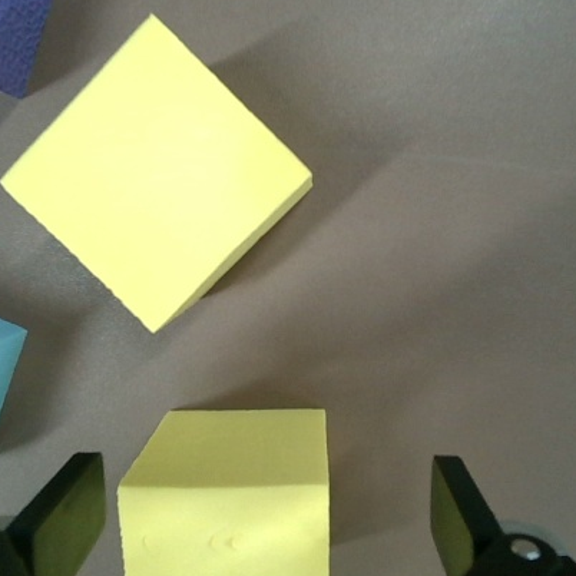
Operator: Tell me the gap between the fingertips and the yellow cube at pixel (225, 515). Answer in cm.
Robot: 1.4 cm.
